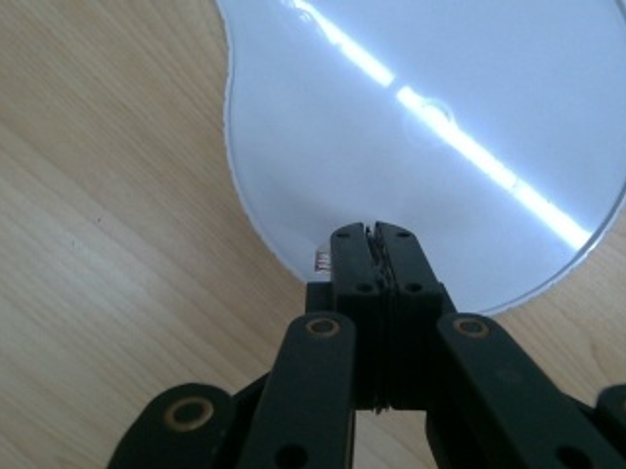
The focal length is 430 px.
Query: Estimate how far from the lens the surface at (497, 145) is. [mm]
Result: 172
Query: Estimate the distance between the camera and the surface at (460, 159). [mm]
Result: 175
Query: Tell me: the surface at (53, 227) or the surface at (310, 65), which is nearer the camera?
Result: surface at (310, 65)
Query: depth from camera for the surface at (423, 100)
[mm]
Result: 174
Query: How far apart, point to point, are the surface at (296, 190) and the surface at (310, 65) in mm?
Result: 52
Query: Check whether the distance from the camera to the surface at (323, 215) exceeds 83 mm.
Result: Yes
